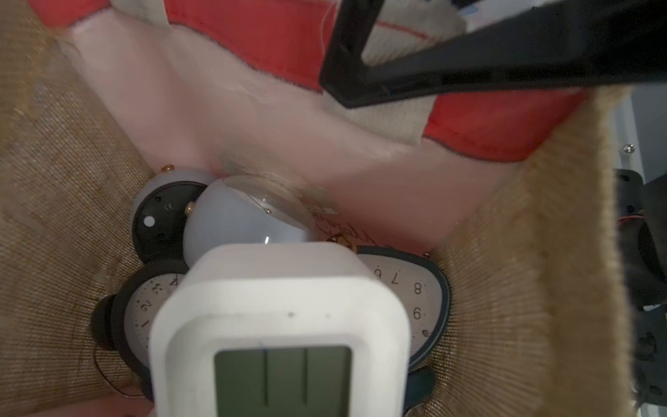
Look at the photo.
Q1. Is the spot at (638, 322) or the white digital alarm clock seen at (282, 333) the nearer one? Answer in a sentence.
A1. Of the spot at (638, 322) and the white digital alarm clock seen at (282, 333), the lower depth value goes to the white digital alarm clock seen at (282, 333).

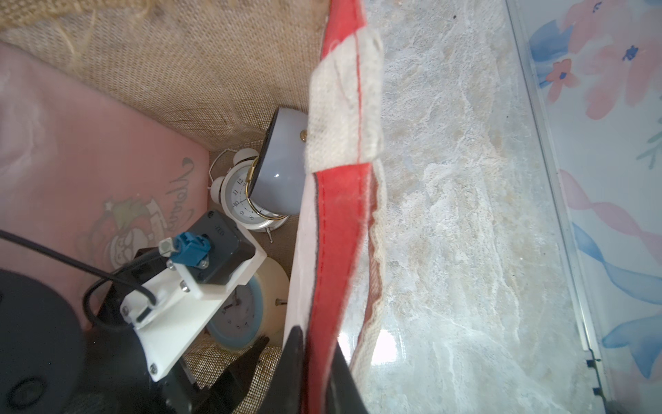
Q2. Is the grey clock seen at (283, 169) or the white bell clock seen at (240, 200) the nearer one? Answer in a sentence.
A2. Of the grey clock seen at (283, 169) and the white bell clock seen at (240, 200), the lower depth value goes to the grey clock.

